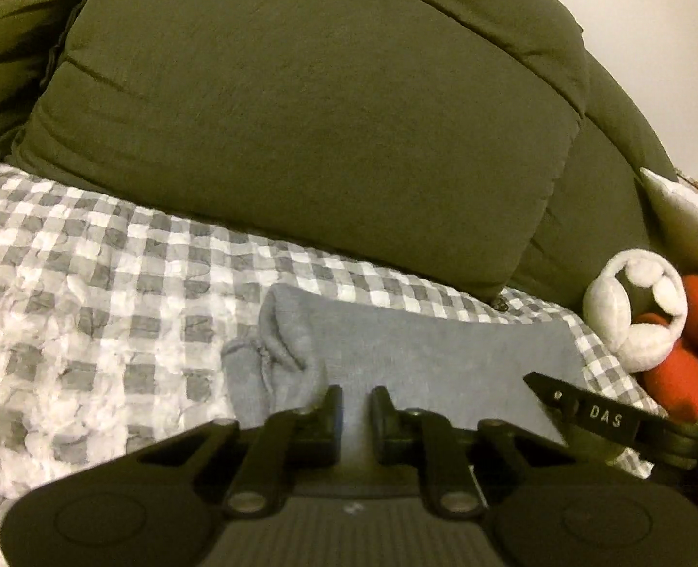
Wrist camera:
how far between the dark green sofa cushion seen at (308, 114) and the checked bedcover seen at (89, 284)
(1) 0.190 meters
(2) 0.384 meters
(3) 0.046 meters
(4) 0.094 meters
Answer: (1) 0.190 meters
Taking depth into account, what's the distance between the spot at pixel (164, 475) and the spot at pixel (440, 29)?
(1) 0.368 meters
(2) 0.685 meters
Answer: (1) 0.368 meters
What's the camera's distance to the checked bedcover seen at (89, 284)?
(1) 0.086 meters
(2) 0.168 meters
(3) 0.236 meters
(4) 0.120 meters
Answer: (2) 0.168 meters
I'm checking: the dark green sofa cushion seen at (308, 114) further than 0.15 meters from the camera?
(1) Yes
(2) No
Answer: (1) Yes
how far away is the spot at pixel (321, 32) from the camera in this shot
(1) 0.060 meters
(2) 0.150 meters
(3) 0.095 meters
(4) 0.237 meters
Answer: (4) 0.237 meters
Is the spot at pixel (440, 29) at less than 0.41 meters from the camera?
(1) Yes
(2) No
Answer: (1) Yes
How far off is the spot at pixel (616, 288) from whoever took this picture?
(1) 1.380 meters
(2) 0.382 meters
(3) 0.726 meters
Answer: (2) 0.382 meters
